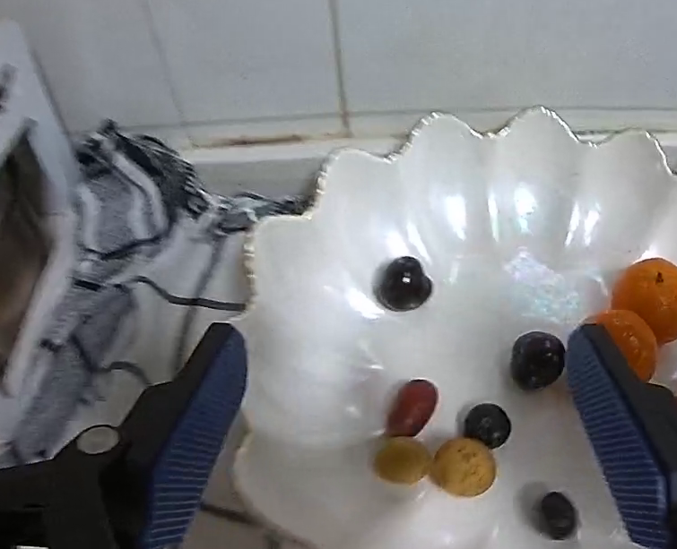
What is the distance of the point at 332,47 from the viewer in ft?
0.964

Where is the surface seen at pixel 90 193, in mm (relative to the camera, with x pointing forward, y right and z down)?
(319, -157, -45)

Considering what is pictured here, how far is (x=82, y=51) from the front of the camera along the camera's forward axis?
0.985 feet

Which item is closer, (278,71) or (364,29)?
(364,29)

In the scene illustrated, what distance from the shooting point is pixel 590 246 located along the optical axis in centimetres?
30.0

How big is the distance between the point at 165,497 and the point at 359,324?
0.685 feet

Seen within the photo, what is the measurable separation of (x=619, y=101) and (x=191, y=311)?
11.70 inches

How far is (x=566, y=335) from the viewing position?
0.903ft

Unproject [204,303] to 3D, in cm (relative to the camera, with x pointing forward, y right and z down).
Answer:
(32.7, -8.1, 1.9)

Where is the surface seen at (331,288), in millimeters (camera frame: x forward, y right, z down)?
(279, -4, 7)

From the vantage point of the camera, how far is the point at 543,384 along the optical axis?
0.250 meters

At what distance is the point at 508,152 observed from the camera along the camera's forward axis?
0.303 m

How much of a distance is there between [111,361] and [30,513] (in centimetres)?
22.6

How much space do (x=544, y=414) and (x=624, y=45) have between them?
217 millimetres

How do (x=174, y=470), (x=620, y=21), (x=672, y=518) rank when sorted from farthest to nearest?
(x=620, y=21), (x=174, y=470), (x=672, y=518)

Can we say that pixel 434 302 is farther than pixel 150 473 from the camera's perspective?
Yes

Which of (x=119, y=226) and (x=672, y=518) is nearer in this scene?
(x=672, y=518)

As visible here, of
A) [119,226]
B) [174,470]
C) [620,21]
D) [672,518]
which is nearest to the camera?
[672,518]

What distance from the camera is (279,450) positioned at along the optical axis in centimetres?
21.2

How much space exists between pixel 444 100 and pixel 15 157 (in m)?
0.267

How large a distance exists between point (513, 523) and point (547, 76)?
24.8 cm

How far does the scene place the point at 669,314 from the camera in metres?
0.241

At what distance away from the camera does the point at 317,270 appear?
27.4 centimetres
